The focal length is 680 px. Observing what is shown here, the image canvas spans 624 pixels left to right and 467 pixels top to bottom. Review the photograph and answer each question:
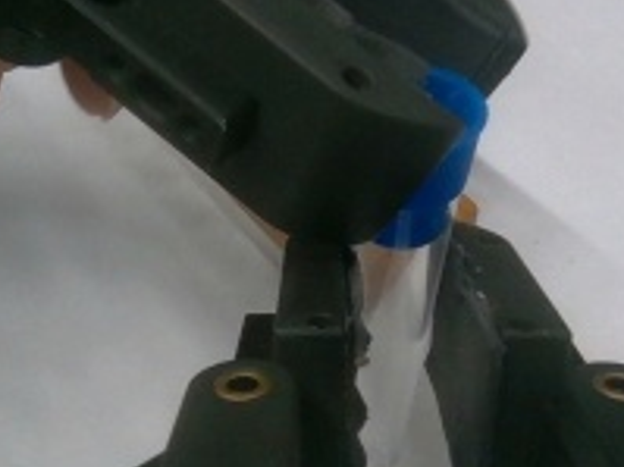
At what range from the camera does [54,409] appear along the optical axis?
0.230 metres

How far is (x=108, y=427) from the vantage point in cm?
22.5

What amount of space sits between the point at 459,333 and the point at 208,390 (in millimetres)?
33

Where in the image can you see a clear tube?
[393,387]

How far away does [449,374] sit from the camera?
0.089 m

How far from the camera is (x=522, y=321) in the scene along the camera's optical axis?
0.076 m

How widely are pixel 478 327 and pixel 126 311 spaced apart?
19.8 cm

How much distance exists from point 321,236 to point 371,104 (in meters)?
0.020

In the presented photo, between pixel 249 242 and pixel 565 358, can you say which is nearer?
pixel 565 358

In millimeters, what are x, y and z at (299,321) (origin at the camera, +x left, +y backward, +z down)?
(1, -74, 10)

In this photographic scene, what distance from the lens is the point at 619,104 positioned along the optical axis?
1.074ft

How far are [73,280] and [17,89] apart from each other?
13.2cm

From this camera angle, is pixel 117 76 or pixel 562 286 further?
pixel 562 286

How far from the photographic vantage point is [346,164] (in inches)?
3.03

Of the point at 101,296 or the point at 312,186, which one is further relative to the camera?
the point at 101,296

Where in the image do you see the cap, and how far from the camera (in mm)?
(446, 164), 83 mm

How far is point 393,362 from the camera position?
89 millimetres

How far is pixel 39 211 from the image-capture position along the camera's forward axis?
11.39 inches

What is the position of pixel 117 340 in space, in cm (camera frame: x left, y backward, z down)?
(7.0, -24.7, 3.9)
